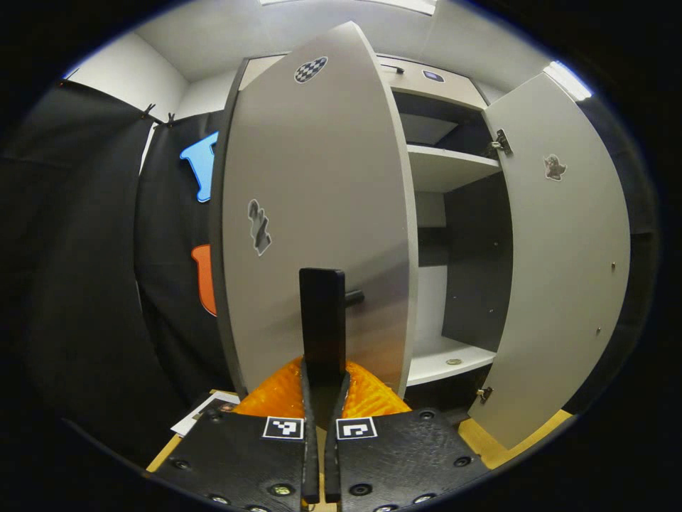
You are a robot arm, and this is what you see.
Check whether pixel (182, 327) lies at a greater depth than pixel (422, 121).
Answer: Yes.
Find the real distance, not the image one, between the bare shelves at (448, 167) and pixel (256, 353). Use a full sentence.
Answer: The estimated distance from pixel (256, 353) to the bare shelves at (448, 167) is 48 cm.
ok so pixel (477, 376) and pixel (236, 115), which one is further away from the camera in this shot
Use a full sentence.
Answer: For pixel (477, 376) versus pixel (236, 115), the deeper object is pixel (477, 376).
